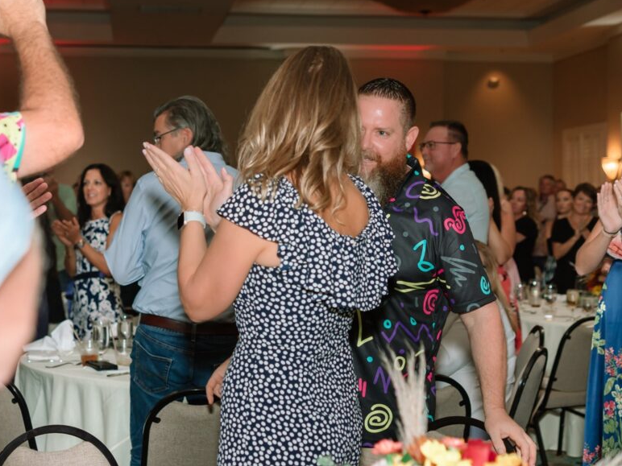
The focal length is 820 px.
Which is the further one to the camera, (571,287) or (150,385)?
(571,287)

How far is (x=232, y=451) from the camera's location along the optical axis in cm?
181

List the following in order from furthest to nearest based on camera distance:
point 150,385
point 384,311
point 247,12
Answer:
point 247,12, point 150,385, point 384,311

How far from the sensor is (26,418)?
124 inches

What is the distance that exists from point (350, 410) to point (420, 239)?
23.7 inches

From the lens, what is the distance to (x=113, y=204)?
231 inches

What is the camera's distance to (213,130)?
139 inches

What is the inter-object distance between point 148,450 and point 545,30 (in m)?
11.7

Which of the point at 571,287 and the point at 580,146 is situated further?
the point at 580,146

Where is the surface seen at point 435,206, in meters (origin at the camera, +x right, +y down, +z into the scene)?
(0.35, -0.08, 2.32)

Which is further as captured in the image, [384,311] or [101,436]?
[101,436]

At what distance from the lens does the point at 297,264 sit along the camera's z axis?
171cm

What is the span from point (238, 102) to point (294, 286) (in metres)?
13.2

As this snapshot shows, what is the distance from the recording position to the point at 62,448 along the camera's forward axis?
3.66m

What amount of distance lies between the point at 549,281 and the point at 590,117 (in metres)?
8.18

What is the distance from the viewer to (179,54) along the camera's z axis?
14351 mm

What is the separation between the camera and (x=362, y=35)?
43.1ft

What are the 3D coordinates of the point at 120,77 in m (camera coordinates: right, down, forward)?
(-3.33, -2.72, 14.36)

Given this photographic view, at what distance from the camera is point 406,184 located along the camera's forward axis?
2.40m

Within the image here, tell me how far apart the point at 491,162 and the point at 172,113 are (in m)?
12.3

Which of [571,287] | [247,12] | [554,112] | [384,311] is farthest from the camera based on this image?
[554,112]

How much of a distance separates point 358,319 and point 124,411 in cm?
157

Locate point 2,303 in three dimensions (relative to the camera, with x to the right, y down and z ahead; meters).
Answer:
(-0.19, 0.04, 0.51)
